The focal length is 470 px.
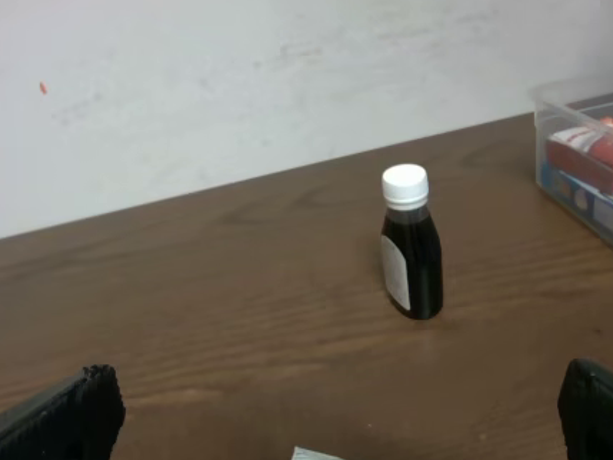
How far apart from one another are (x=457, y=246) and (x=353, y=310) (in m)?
0.12

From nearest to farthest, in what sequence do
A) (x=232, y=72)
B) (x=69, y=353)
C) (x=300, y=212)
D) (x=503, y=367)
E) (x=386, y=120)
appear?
(x=503, y=367) < (x=69, y=353) < (x=300, y=212) < (x=232, y=72) < (x=386, y=120)

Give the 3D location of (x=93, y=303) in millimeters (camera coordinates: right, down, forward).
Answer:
(-200, 69, 447)

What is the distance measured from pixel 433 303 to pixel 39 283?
0.41 meters

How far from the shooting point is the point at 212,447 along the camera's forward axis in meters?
0.29

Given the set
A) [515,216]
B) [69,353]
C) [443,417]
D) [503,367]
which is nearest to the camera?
[443,417]

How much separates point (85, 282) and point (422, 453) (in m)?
0.37

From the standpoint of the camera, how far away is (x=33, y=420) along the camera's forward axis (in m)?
0.07

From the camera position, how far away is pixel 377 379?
30.6 centimetres

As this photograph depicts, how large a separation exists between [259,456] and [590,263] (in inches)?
11.24

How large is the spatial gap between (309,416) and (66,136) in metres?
0.46

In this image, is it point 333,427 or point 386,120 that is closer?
point 333,427

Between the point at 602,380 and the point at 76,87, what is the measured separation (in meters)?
0.59

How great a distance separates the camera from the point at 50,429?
0.250 feet

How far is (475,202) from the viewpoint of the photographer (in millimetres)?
467

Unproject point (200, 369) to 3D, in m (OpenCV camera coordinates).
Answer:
(-0.077, 0.102, 0.345)

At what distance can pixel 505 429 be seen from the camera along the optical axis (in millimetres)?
258

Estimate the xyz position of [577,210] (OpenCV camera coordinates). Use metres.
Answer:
(0.244, -0.017, 0.403)

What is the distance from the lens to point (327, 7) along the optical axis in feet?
1.74

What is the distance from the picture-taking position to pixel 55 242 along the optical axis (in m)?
0.57

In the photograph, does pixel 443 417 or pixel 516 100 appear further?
pixel 516 100

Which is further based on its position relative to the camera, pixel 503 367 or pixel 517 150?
pixel 517 150

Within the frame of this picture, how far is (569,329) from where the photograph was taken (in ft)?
1.00
